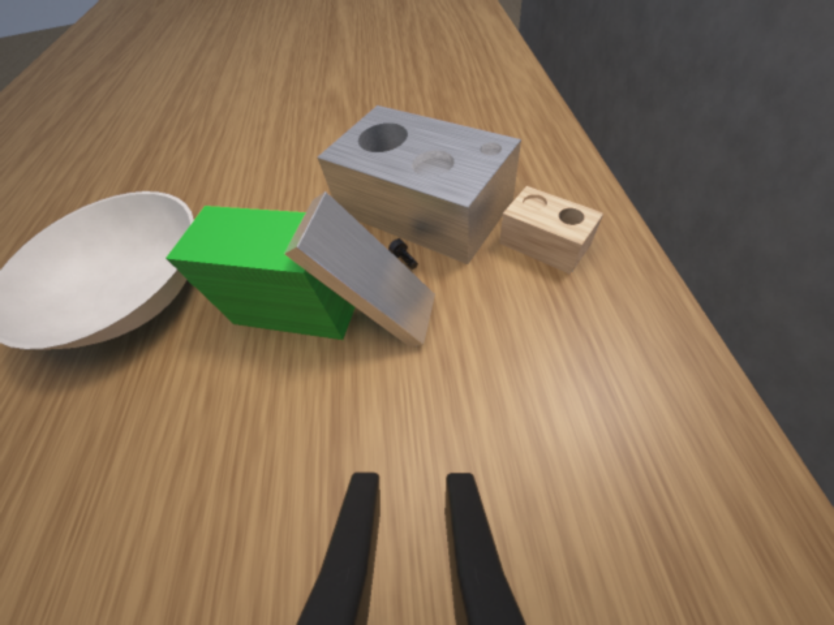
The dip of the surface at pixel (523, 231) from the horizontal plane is 90°.
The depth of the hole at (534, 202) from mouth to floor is 4 mm.
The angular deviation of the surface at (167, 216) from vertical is 35°.
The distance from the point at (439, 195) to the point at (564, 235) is 95 mm.
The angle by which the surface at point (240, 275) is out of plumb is 0°.
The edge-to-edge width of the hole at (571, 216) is 19 mm.
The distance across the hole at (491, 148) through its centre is 17 mm.
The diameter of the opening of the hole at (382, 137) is 43 mm.
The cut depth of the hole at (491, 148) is 5 mm.
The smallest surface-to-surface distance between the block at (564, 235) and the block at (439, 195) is 12 mm.
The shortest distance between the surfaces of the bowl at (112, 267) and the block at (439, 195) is 115 mm.
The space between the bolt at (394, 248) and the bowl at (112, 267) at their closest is 156 mm.
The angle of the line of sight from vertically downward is 34°.
